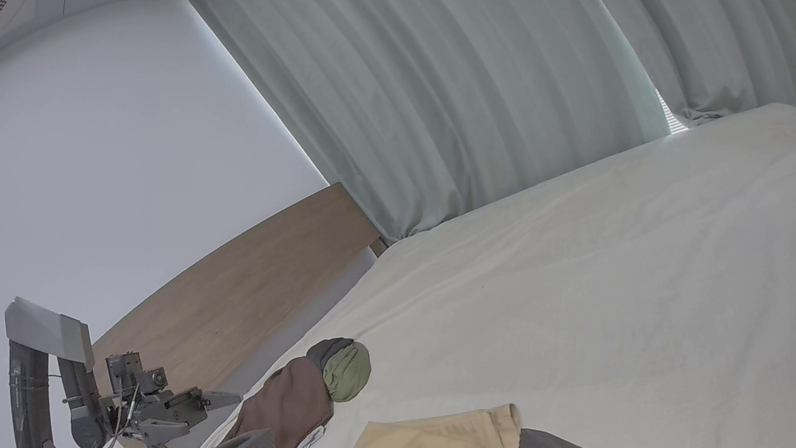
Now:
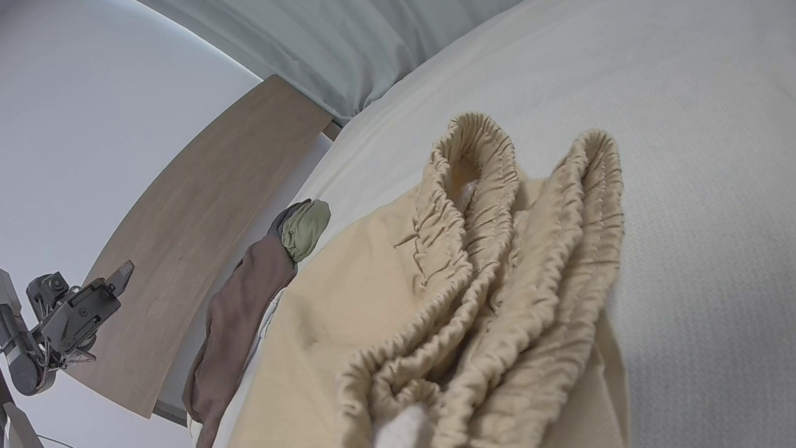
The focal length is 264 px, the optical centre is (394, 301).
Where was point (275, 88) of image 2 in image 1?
[337, 196]
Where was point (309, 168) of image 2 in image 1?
[351, 281]
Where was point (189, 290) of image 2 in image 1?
[215, 365]
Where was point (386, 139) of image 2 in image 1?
[430, 315]
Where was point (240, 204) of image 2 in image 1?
[282, 298]
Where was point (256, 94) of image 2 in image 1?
[319, 198]
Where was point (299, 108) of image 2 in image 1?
[353, 220]
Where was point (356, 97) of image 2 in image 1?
[404, 223]
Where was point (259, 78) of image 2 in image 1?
[325, 181]
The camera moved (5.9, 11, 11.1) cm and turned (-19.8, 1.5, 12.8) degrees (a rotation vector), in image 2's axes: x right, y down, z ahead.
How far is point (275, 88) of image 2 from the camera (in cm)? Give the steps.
In image 1: (337, 196)
Lens distortion: too large to triangulate
Estimated depth: about 98.4 cm
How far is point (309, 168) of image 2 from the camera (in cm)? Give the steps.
In image 1: (351, 281)
Lens distortion: too large to triangulate
Estimated depth: about 109.5 cm
